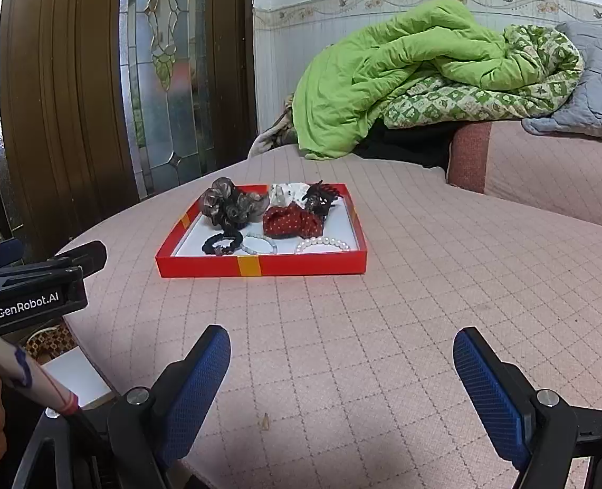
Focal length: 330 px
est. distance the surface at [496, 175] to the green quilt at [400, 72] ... 38.6 centimeters
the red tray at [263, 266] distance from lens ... 38.2 centimeters
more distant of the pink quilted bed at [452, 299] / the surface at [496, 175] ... the surface at [496, 175]
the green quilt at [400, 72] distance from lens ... 76.5 centimeters
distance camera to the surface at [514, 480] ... 14.0 centimeters
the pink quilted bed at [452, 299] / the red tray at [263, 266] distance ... 22.4 centimeters
